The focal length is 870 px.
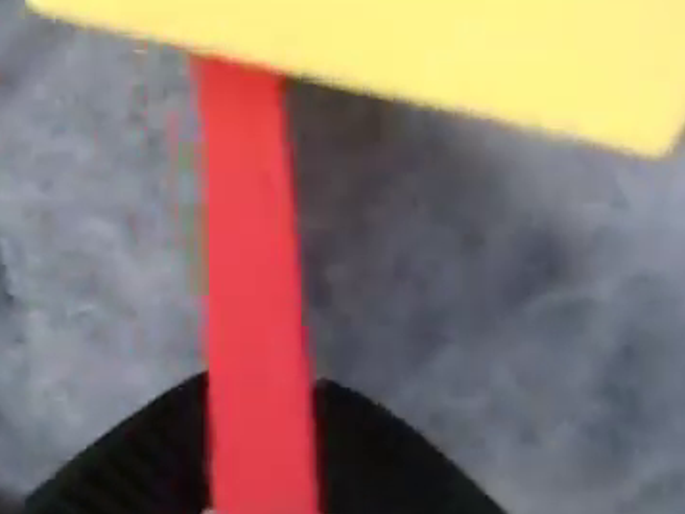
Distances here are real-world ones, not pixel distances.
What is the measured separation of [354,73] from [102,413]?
7.6cm

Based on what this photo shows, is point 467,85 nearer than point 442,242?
Yes

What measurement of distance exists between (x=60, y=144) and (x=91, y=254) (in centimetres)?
1.7

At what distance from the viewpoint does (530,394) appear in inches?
5.04

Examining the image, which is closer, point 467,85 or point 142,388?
point 467,85

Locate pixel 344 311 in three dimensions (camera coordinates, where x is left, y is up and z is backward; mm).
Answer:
(0, -8, -123)

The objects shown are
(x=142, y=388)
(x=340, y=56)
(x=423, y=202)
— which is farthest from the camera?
(x=142, y=388)

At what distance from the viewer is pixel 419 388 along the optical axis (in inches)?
5.08

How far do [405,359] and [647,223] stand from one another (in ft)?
0.12

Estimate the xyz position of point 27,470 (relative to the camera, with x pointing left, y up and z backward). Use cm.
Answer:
(5.4, -3.6, -14.6)

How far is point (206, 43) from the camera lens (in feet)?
0.29

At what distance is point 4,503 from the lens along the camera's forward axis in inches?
5.95

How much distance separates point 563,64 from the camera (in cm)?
9.5

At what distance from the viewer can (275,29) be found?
3.45 inches

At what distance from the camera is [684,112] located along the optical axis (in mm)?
102

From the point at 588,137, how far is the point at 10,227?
0.08m

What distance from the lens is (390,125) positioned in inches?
4.32

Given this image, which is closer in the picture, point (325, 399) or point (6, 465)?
point (325, 399)

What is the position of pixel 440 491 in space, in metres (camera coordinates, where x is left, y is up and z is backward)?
(-0.011, -0.027, -0.102)

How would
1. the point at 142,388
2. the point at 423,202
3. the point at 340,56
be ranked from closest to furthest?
1. the point at 340,56
2. the point at 423,202
3. the point at 142,388

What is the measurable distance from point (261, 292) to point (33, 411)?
0.06 m

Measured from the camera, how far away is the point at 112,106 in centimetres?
11.1

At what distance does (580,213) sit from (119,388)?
74 millimetres
